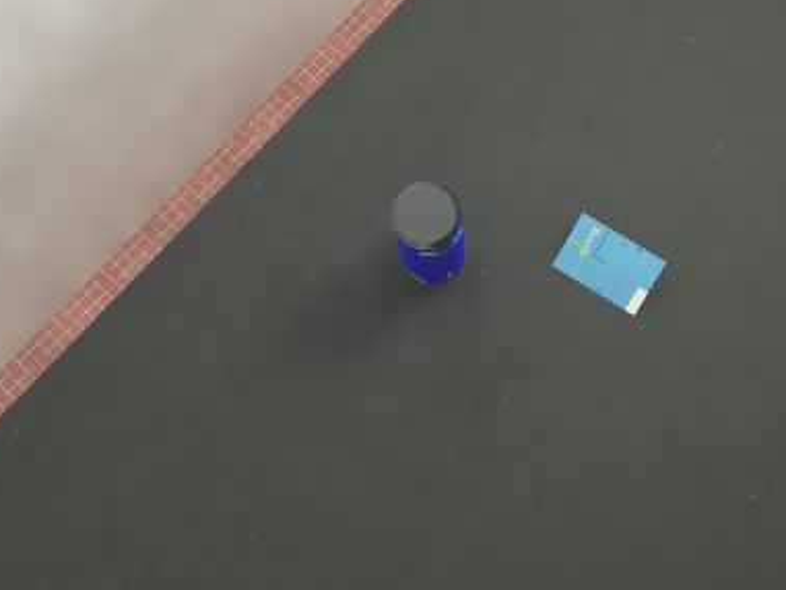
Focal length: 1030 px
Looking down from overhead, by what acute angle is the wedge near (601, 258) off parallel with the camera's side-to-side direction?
Roughly 33 deg
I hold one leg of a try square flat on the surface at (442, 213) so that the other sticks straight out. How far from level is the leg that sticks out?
Roughly 90 deg
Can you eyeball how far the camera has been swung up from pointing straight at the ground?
Roughly 12 deg
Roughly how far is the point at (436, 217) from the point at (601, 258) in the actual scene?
Roughly 181 millimetres
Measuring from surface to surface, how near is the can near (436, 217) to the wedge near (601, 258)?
Roughly 76 millimetres
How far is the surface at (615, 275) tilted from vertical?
Roughly 60 deg
